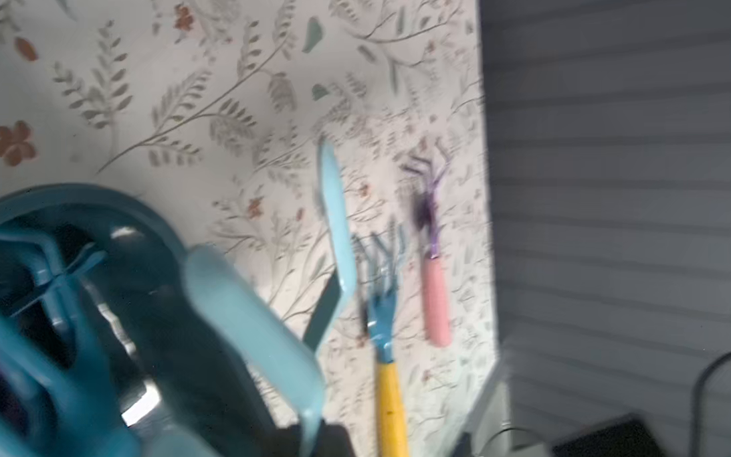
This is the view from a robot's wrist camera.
> From the camera's point of view, is the spot at pixel [160, 357] or the spot at pixel [244, 245] farther away? Answer in a sentence.
As for the spot at pixel [244, 245] and the spot at pixel [160, 357], the farther away is the spot at pixel [244, 245].
> Tell me the distance from the viewpoint to the spot at pixel [305, 226]. Answer in a sentence.
The estimated depth of the spot at pixel [305, 226] from the camera is 32.6 centimeters.
> Distance of the spot at pixel [408, 203] from the lens? Answer in a sentence.
Seen from the camera, the spot at pixel [408, 203] lies at a depth of 46.9 centimeters.
> What's the 3D distance the spot at pixel [395, 326] to the spot at pixel [160, 357]? Answer in a sentence.
The distance of the spot at pixel [395, 326] from the spot at pixel [160, 357] is about 28.4 centimeters.
> Give the depth of the spot at pixel [395, 326] relative to the camera. Answer in a sentence.
The spot at pixel [395, 326] appears at a camera distance of 46.0 centimeters.
> Need depth of the spot at pixel [259, 196] from the camera. Answer in a sentence.
The spot at pixel [259, 196] is at a depth of 28.3 centimeters.
